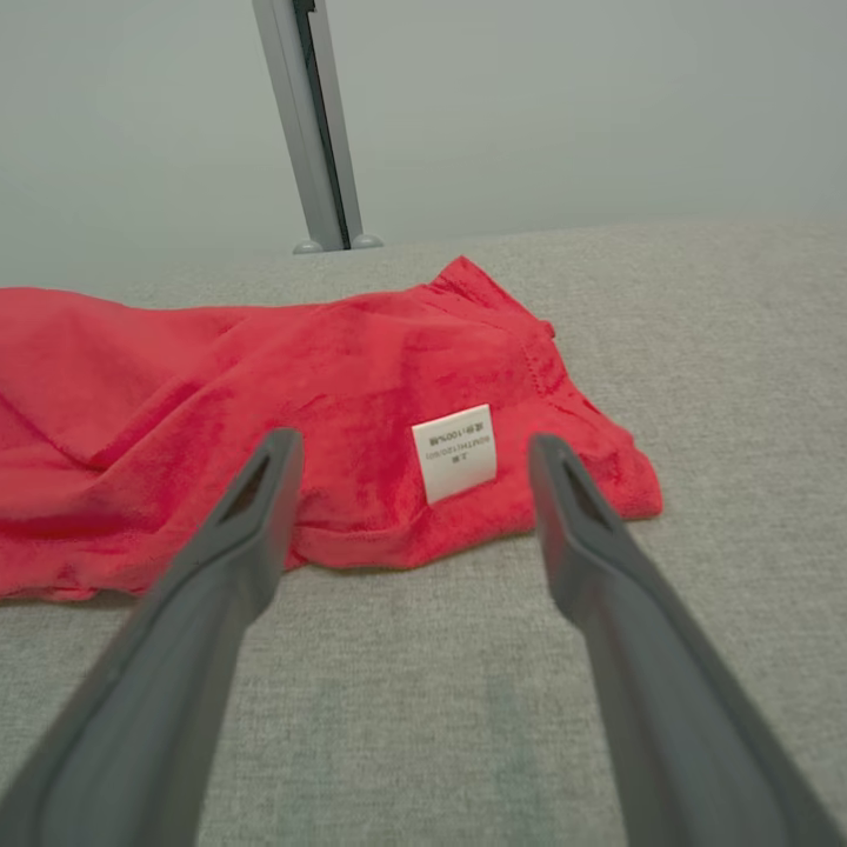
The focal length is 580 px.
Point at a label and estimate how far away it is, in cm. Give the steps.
Pixel: (453, 453)
Endpoints: (419, 463), (495, 446)
Span in the image = sqrt((495 - 419)**2 + (463 - 446)**2) = 78 px
Actual span ~ 2.6 cm
Distance = focal length * actual span / span in the image = 580 * 2.6 / 78 = 19.3 cm
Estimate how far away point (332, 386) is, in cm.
19.5
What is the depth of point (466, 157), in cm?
62.1
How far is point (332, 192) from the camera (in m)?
0.66
